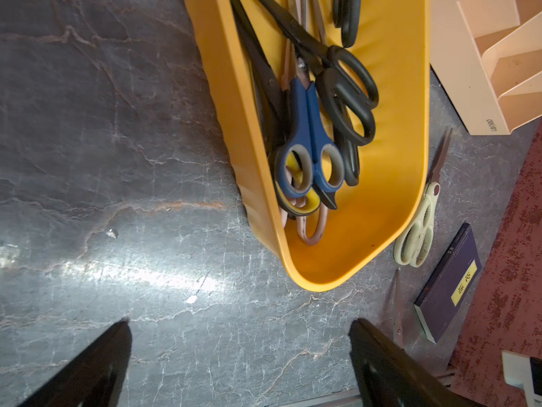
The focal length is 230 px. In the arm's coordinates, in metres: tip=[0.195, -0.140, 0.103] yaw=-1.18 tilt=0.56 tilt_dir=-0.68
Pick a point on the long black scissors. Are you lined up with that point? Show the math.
Long black scissors: at (340, 92)
Going straight down, the gripper lands at: (181, 247)
Gap right in the picture ≈ 0.116 m
Gap up in the picture ≈ 0.109 m
Picture right, in the arm's axes = (cos(yaw), sin(yaw)) = (cos(-1.18), sin(-1.18)) = (0.381, -0.925)
Picture up, in the arm's axes = (-sin(yaw), cos(yaw)) = (0.925, 0.381)
Move = gap right × picture right + gap up × picture up = 0.116 × (0.381, -0.925) + 0.109 × (0.925, 0.381) = (0.145, -0.066) m
Target = tip + move = (0.195, -0.140) + (0.145, -0.066) = (0.340, -0.206) m
Distance to move = √(0.145² + (-0.066)²) = 0.159 m
Lined up (within 0.02 m)? 0.159 ≥ 0.02, so no
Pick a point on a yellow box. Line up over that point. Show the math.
Yellow box: at (376, 205)
Going straight down, the gripper lands at: (181, 247)
Gap right in the picture ≈ 0.181 m
Gap up in the picture ≈ 0.019 m
Picture right, in the arm's axes = (cos(yaw), sin(yaw)) = (cos(-1.18), sin(-1.18)) = (0.381, -0.925)
Picture up, in the arm's axes = (-sin(yaw), cos(yaw)) = (0.925, 0.381)
Move = gap right × picture right + gap up × picture up = 0.181 × (0.381, -0.925) + 0.019 × (0.925, 0.381) = (0.087, -0.160) m
Target = tip + move = (0.195, -0.140) + (0.087, -0.160) = (0.282, -0.300) m
Distance to move = √(0.087² + (-0.160)²) = 0.182 m
Already lined up (within 0.02 m)? 0.182 ≥ 0.02, so no
